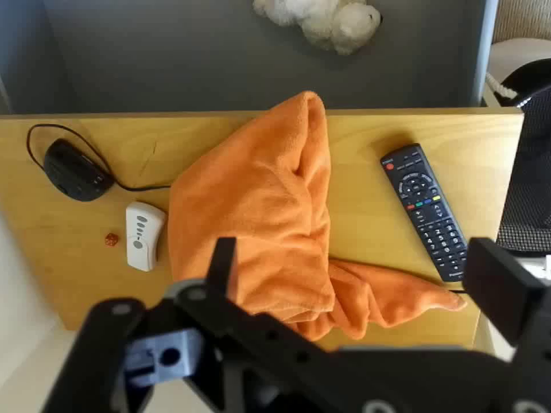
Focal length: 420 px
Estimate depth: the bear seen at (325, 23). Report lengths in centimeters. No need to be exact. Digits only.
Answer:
61
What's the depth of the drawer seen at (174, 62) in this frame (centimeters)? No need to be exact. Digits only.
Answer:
78
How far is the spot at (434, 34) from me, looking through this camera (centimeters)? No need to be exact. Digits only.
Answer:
65
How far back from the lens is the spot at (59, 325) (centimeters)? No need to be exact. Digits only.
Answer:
93
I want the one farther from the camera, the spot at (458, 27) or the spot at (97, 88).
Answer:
spot at (97, 88)
